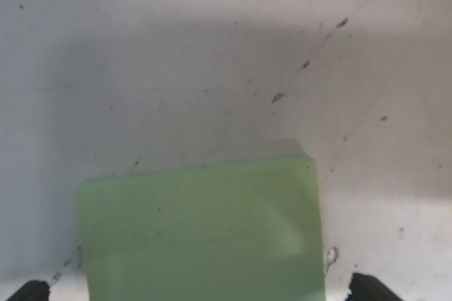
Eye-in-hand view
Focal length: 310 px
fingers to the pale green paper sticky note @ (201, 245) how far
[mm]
13
